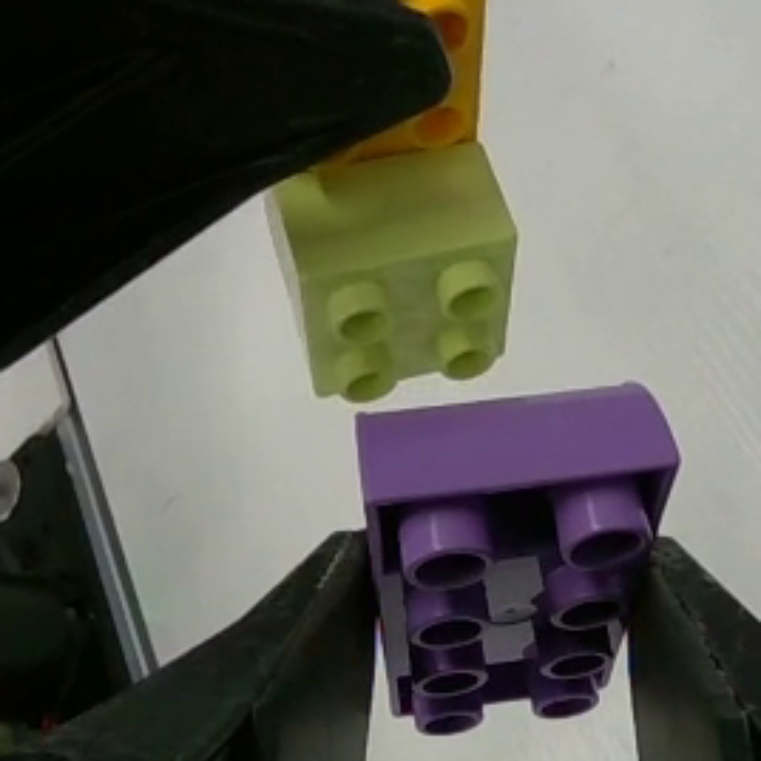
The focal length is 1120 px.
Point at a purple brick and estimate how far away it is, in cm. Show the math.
Location: (515, 512)
Edges: (375, 578), (649, 546)
Span in the image = sqrt((649 - 375)**2 + (578 - 546)**2) = 276 px
True span ~ 3.1 cm
Depth = focal length * true span / span in the image = 1120 * 3.1 / 276 = 12.6 cm
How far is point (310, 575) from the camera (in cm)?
12.5
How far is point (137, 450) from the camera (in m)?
0.495
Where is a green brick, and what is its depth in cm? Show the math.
Location: (393, 248)
Edges: (293, 297), (515, 246)
Span in the image = sqrt((515 - 293)**2 + (297 - 246)**2) = 228 px
True span ~ 3.3 cm
Depth = focal length * true span / span in the image = 1120 * 3.3 / 228 = 16.2 cm
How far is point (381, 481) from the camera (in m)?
0.113
